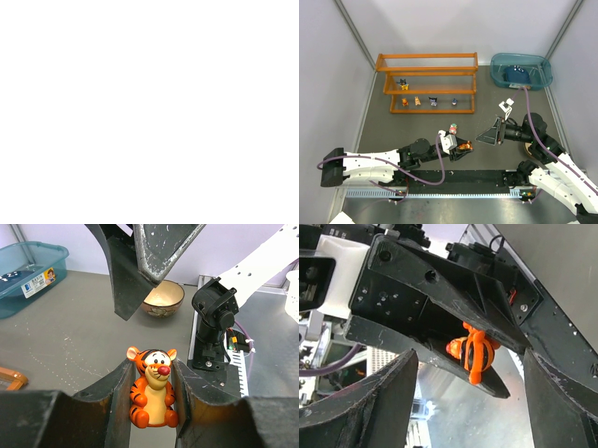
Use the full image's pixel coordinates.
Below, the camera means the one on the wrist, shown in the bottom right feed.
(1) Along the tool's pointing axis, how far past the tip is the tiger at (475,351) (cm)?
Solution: Approx. 2 cm.
